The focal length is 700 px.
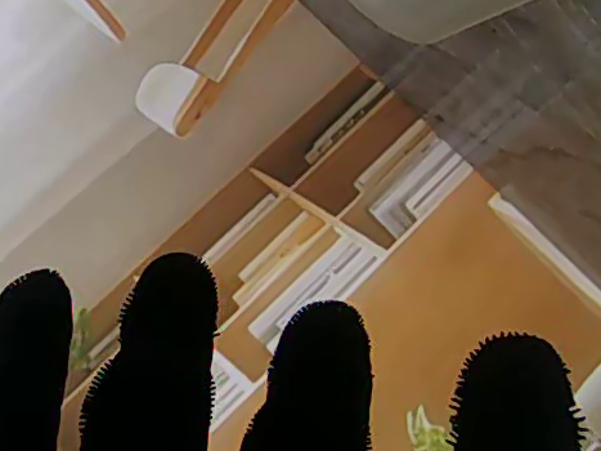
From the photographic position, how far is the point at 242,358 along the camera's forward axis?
1.543 ft

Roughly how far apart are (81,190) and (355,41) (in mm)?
215

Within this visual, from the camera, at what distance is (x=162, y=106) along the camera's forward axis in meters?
0.492

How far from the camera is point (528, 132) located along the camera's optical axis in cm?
42.4

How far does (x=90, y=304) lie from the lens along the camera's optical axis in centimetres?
45.1

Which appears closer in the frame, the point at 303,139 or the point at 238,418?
the point at 238,418

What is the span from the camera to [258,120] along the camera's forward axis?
1.668 feet

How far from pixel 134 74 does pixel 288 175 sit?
13.1 cm

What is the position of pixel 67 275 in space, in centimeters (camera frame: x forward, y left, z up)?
(45.1, 15.5, -3.3)

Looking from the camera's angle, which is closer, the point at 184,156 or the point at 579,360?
the point at 184,156

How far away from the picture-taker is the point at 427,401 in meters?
0.501

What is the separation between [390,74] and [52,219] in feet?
0.822

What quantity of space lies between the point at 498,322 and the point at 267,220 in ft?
0.556

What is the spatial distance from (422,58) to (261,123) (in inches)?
4.61

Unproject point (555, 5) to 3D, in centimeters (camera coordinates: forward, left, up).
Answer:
(30.7, -9.4, 8.5)

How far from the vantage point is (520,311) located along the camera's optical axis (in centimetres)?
53.2

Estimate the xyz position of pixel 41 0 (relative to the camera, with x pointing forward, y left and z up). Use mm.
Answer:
(482, 185, 164)

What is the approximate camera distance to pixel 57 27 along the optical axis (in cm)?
48.2

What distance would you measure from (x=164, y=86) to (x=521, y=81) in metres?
0.231

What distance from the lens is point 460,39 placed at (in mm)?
391

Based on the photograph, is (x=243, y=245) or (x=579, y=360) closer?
(x=243, y=245)
